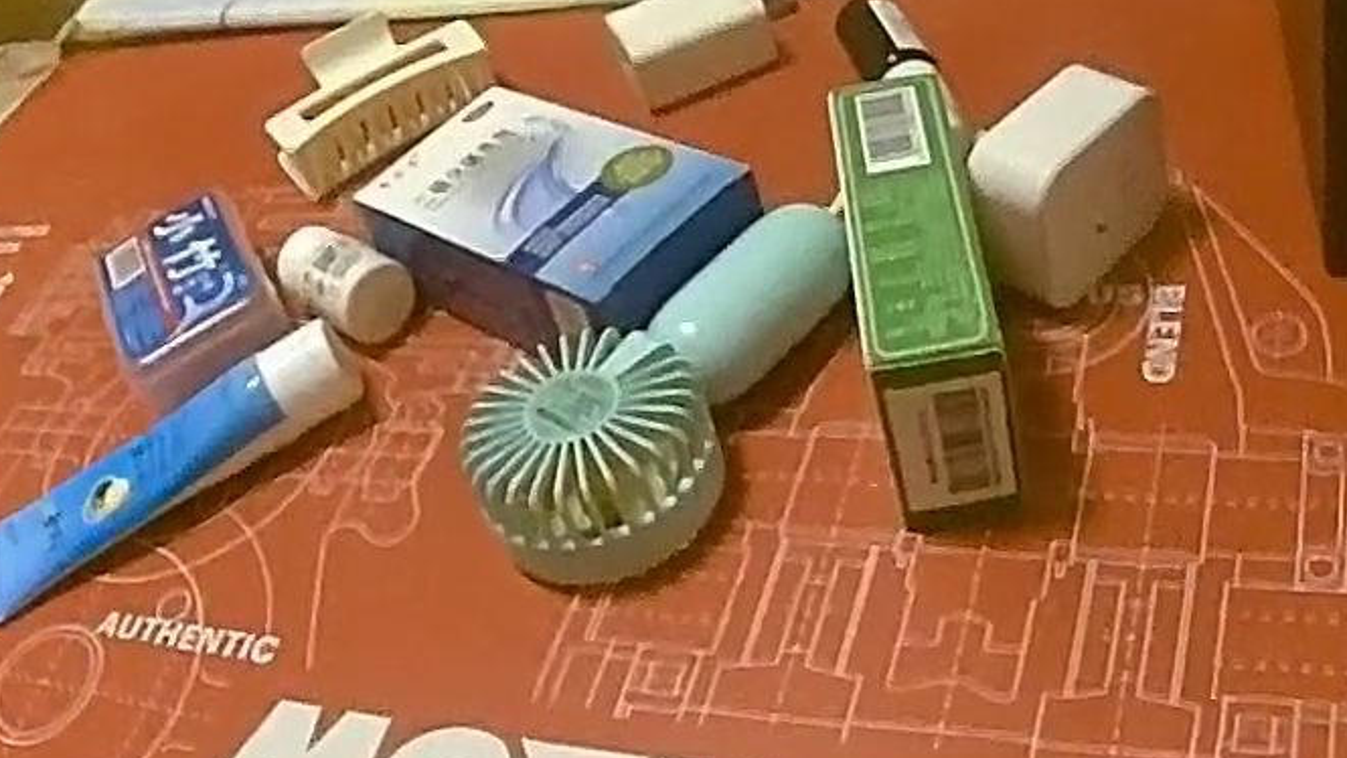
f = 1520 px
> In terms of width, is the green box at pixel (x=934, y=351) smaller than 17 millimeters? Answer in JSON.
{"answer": false}
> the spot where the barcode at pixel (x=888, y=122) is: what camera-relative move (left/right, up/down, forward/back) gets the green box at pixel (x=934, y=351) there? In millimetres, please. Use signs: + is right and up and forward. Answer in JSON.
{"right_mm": -9, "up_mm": 66, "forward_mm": 61}
